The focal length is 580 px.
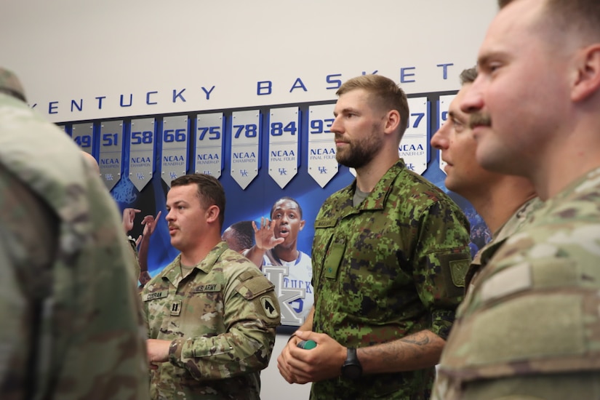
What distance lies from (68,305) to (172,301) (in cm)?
181

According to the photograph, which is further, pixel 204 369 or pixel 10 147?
pixel 204 369

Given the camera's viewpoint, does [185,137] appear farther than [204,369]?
Yes

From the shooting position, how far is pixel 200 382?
209 centimetres

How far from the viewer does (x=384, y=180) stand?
201cm

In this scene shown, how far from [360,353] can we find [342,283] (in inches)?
10.0

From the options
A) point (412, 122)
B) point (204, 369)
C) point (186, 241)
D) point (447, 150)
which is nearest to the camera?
point (447, 150)

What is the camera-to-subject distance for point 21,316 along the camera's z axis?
0.49 m

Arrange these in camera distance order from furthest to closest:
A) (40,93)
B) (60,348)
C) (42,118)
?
(40,93) → (42,118) → (60,348)

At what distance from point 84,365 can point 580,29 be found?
74 cm

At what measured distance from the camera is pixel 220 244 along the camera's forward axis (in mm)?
2439

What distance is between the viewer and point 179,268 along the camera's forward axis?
2.43 meters

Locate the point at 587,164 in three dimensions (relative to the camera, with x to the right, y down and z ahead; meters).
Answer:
(0.38, -0.05, 0.77)

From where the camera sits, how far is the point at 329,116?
3.46 metres

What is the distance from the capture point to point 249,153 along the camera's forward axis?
3.64m

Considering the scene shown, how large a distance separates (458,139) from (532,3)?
27.8 inches

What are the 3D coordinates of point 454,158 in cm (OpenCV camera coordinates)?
(41, -11, 154)

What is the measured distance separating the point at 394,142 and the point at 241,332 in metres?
0.89

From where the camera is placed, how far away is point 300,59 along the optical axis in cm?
362

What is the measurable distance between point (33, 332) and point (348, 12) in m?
3.33

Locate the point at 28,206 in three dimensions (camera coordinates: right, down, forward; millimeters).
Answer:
(-240, 6, 515)

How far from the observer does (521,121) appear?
81 cm

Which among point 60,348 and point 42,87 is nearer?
point 60,348
